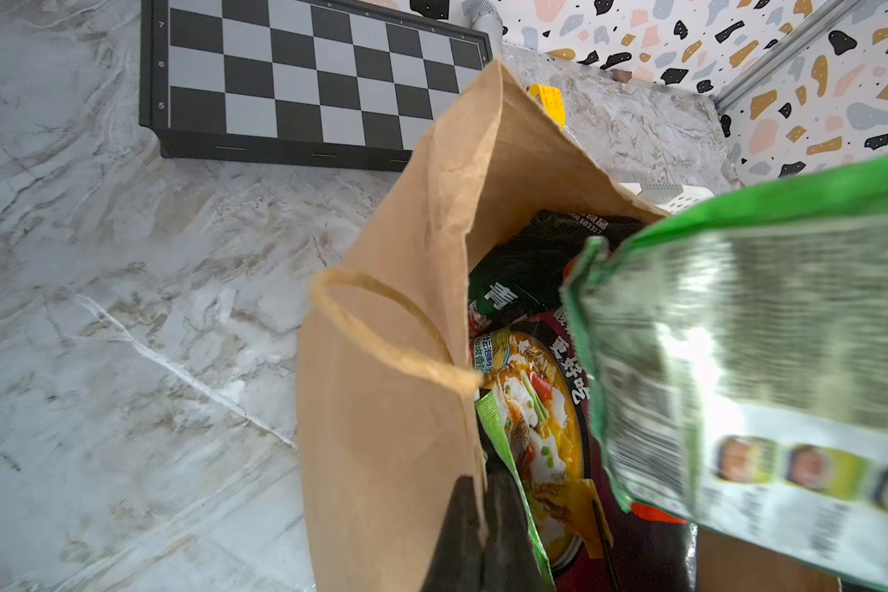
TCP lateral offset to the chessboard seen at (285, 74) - Left by 19.7 centimetres
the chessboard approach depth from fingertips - 33.1 centimetres
